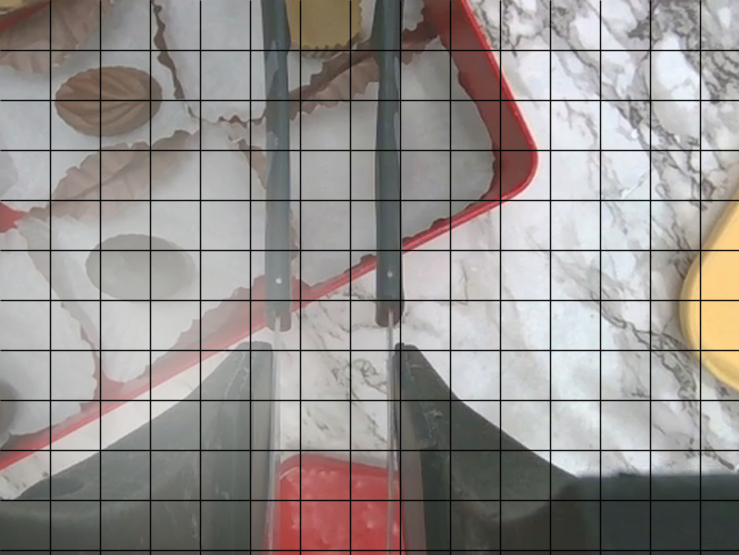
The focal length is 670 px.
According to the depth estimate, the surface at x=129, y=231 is 246 millimetres from the camera.
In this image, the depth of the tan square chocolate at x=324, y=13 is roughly 228 millimetres.
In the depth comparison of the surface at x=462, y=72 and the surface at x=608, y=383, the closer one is the surface at x=462, y=72.
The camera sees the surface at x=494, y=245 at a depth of 266 millimetres.
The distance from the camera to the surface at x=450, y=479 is 73 millimetres.
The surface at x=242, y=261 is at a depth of 247 millimetres.
